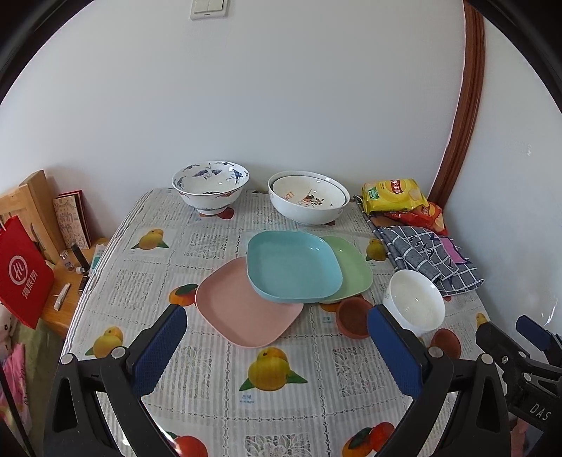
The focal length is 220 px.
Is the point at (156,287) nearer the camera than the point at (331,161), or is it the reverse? The point at (156,287)
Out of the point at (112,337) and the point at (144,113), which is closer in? The point at (112,337)
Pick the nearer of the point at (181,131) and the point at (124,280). The point at (124,280)
